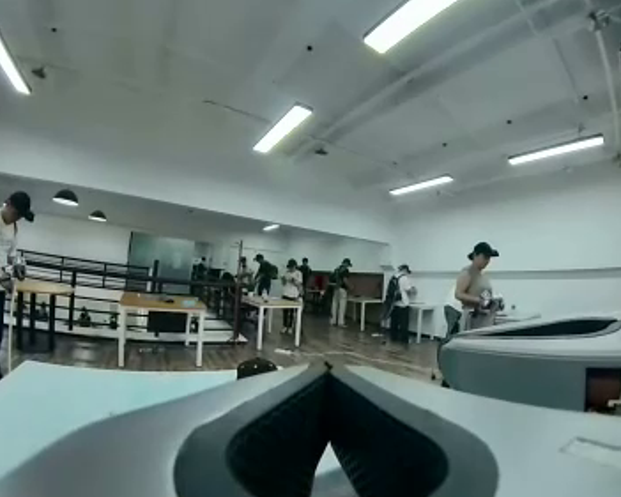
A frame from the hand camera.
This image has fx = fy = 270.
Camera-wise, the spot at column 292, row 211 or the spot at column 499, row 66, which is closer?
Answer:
spot at column 499, row 66
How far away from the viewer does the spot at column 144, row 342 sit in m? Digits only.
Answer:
3.44
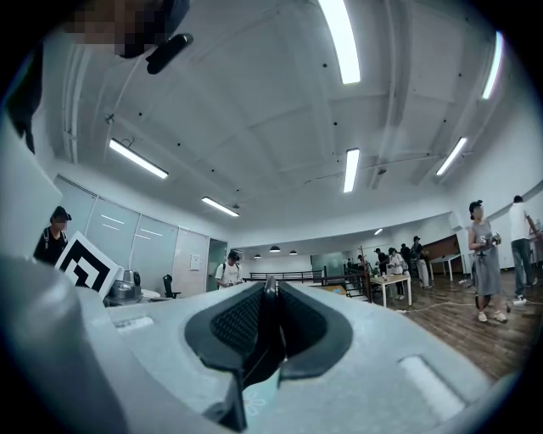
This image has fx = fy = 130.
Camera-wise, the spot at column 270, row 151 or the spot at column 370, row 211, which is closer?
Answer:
spot at column 270, row 151
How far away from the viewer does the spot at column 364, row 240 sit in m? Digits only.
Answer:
5.88
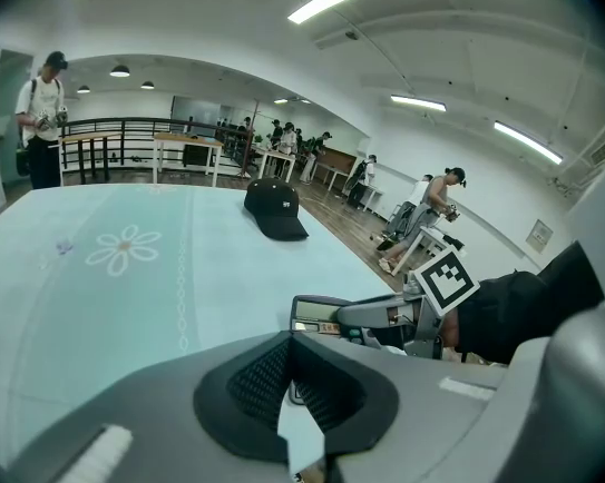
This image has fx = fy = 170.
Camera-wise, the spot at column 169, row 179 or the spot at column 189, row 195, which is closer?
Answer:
spot at column 189, row 195
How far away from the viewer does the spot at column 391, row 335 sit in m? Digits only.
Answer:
0.21
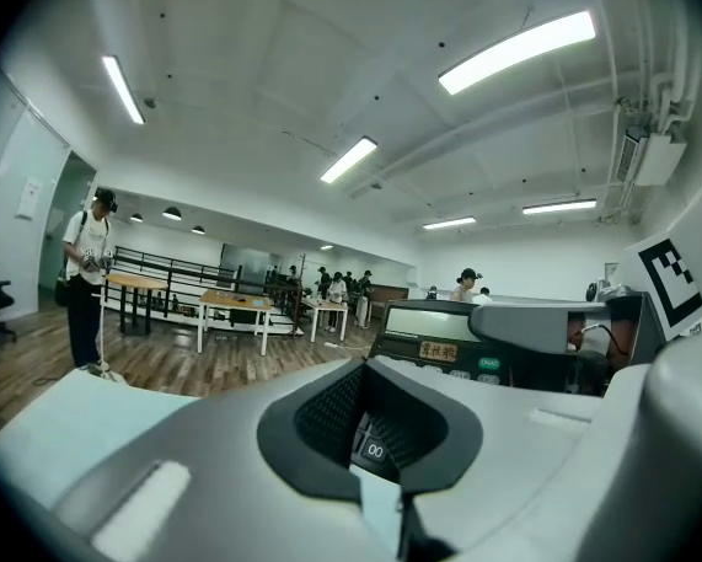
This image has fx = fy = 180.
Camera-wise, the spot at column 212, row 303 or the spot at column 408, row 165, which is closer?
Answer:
spot at column 212, row 303
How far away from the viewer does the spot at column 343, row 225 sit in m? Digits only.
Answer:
4.26
